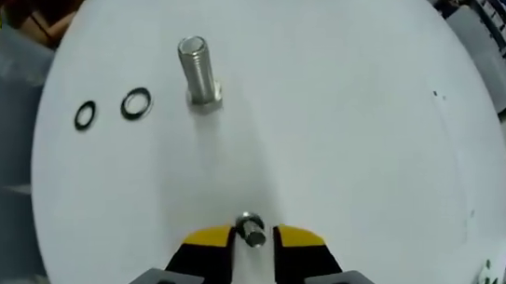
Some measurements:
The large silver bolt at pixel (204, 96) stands 0.066 meters high.
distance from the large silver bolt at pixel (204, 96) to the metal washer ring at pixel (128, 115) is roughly 0.080 meters
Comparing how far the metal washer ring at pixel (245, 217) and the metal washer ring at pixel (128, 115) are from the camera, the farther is the metal washer ring at pixel (128, 115).
